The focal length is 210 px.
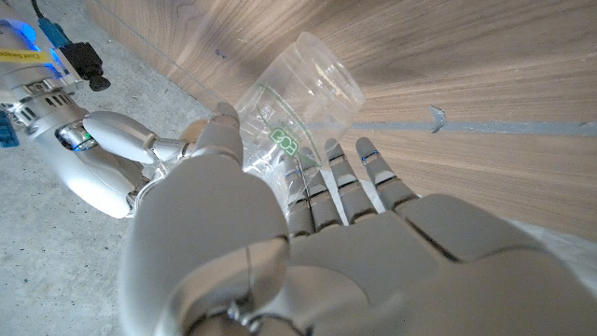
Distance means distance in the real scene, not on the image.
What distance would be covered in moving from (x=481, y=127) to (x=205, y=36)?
1.394 ft

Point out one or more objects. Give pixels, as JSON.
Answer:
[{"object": "empty cup", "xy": [297, 103]}]

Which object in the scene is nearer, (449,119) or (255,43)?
(449,119)

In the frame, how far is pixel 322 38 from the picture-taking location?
23.5cm

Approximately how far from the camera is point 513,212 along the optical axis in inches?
13.76

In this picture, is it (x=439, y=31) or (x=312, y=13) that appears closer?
(x=439, y=31)

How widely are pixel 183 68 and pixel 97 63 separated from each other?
0.391 m

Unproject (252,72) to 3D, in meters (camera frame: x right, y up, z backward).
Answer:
(-0.078, 0.174, -0.390)

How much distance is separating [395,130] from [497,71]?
0.487ft

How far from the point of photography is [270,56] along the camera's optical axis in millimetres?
316

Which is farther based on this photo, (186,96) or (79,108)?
(186,96)

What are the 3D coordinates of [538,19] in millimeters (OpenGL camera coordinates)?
(157, 91, -133)

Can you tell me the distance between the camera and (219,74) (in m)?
0.473

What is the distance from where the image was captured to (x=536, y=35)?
141mm

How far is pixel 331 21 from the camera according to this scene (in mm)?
210

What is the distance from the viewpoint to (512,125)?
0.210 meters

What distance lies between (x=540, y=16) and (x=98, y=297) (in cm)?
119.1

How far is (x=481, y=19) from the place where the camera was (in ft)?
0.485
